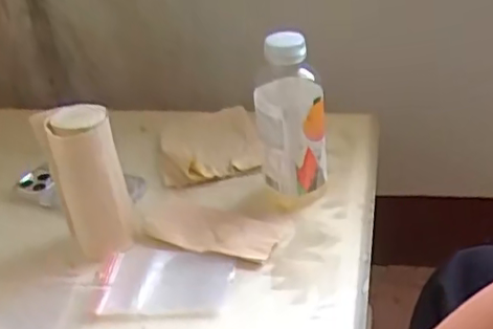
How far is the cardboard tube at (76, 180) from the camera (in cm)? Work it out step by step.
Edges: (65, 106), (117, 251)
Real size ~ 14.6 cm
Size in pixels = sqrt((117 - 65)**2 + (251 - 106)**2) = 154 px
Focal length ~ 650 px
Depth = focal length * real size / size in pixels = 650 * 14.6 / 154 = 61.6 cm
